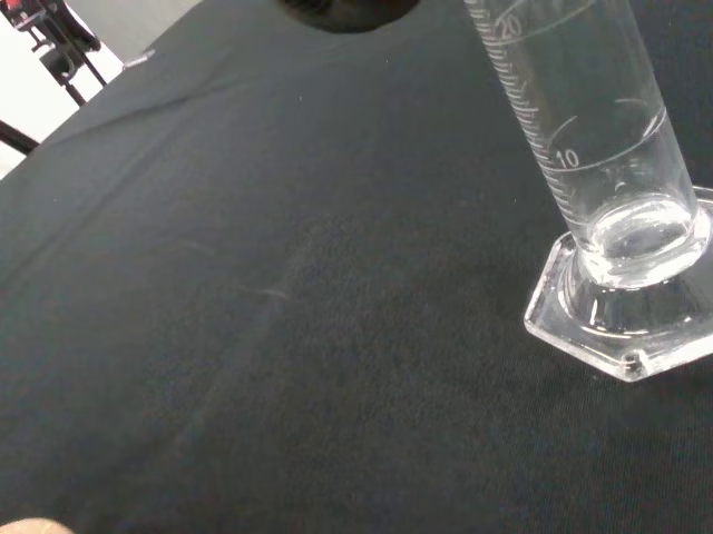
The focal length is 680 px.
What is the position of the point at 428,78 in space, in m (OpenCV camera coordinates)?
(0.040, -0.111, 0.397)

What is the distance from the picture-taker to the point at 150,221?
42.6cm

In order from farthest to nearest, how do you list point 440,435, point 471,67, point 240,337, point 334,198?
point 471,67, point 334,198, point 240,337, point 440,435

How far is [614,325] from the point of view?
193 mm

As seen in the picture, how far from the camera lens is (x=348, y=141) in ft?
1.254

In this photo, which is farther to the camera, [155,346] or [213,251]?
[213,251]

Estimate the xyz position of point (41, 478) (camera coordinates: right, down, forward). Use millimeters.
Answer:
(-127, 84, 274)

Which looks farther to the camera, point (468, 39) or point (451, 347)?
point (468, 39)

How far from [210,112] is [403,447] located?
40.2cm

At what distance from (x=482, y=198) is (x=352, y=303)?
0.228ft

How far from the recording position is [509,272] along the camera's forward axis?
239mm

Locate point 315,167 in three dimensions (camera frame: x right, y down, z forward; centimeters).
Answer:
(-2.4, -5.6, 37.6)

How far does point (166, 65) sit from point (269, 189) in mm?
420

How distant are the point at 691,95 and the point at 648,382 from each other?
0.142 m

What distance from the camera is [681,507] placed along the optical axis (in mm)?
155

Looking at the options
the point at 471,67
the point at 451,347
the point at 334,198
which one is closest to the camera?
the point at 451,347

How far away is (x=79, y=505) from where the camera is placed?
0.251 m

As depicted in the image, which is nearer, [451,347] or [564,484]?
[564,484]

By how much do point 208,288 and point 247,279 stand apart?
0.023 m

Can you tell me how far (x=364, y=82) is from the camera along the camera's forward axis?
0.437 meters

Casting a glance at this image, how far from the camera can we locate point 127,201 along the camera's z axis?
0.472m

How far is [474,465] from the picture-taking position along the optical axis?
187 millimetres

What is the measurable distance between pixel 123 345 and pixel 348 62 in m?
0.260
